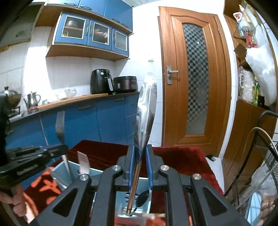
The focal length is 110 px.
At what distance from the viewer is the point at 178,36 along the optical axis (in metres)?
0.78

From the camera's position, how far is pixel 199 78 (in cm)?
90.6

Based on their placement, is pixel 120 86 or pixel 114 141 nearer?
pixel 114 141

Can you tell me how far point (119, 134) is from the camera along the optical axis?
1137mm

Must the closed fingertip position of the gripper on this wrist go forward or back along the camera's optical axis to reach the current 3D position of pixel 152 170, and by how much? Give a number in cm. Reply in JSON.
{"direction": "back", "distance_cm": 5.2}

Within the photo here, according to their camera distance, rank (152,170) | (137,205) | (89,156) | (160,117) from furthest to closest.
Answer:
(160,117) → (89,156) → (137,205) → (152,170)

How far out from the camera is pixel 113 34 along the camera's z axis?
992 millimetres

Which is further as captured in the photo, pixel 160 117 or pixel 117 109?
pixel 160 117

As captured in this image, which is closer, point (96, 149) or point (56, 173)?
point (56, 173)

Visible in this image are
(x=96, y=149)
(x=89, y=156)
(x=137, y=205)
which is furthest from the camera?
(x=96, y=149)

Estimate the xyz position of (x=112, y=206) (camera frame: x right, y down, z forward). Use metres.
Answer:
(-0.016, 0.050, 0.045)

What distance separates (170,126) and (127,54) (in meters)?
1.15

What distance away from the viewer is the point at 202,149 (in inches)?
44.28

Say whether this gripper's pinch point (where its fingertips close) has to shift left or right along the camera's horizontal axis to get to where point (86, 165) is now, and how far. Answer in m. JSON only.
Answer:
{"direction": "left", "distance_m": 0.102}

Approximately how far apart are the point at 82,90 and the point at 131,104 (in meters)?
0.65

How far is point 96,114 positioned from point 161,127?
0.93 meters

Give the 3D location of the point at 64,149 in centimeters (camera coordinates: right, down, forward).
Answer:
(-13.1, 5.1, 14.8)

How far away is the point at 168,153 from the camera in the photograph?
38.7 cm

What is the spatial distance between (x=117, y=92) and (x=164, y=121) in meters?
0.68

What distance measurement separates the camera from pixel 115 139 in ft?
3.58

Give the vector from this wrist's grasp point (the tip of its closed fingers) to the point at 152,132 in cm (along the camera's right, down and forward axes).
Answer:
(18.8, 13.6, 142.5)

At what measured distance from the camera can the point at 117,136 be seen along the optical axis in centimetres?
110.2

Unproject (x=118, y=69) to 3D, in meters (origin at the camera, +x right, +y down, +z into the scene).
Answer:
(-0.327, -0.796, 1.521)

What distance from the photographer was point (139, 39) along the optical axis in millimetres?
1206

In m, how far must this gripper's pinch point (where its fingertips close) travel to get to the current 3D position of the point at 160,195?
0.18

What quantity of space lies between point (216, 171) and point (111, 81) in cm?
154.0

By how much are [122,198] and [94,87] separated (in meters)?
1.10
